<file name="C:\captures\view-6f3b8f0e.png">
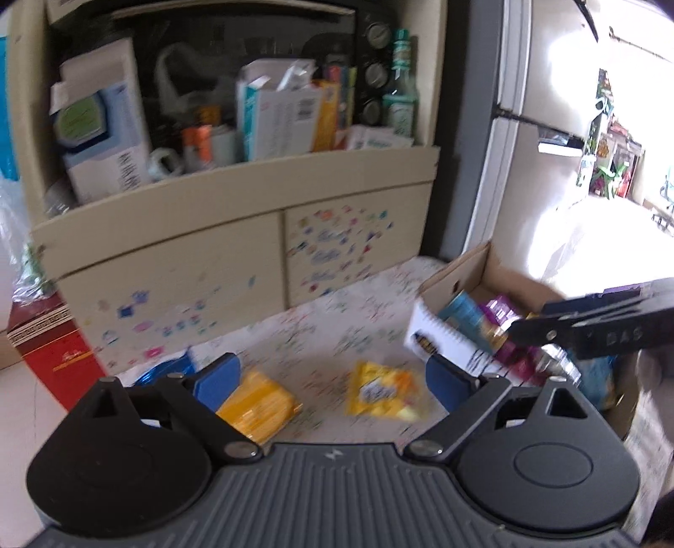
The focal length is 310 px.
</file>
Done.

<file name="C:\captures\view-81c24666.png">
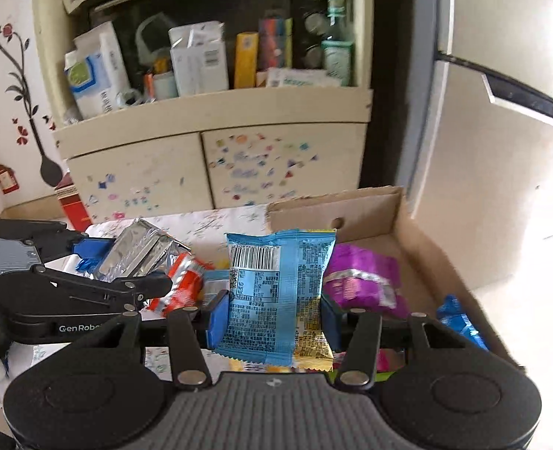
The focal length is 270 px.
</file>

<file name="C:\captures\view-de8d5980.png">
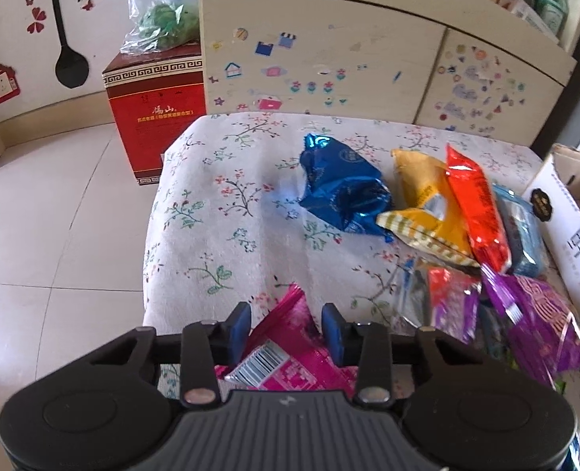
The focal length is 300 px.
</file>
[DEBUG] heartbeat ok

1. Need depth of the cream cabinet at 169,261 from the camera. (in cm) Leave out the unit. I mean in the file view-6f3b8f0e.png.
29.6
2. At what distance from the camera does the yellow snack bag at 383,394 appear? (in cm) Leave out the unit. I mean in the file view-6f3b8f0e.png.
30.1
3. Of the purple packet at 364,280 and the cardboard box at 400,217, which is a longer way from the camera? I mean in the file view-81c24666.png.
cardboard box
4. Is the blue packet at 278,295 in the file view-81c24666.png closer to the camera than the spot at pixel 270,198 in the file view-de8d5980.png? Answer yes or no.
yes
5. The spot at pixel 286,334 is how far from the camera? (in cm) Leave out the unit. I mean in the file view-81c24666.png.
12.7
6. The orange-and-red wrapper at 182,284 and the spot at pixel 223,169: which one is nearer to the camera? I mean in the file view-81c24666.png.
orange-and-red wrapper at 182,284
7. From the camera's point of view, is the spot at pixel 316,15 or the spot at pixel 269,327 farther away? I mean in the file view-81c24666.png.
spot at pixel 316,15
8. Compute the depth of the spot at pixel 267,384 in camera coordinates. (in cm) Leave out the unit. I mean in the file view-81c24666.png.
5.4
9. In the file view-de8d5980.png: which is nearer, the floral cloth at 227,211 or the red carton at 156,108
floral cloth
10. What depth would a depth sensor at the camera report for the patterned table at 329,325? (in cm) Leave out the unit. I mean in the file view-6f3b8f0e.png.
41.1
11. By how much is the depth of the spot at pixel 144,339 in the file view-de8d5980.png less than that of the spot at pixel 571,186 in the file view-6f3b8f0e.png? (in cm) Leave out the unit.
58.3
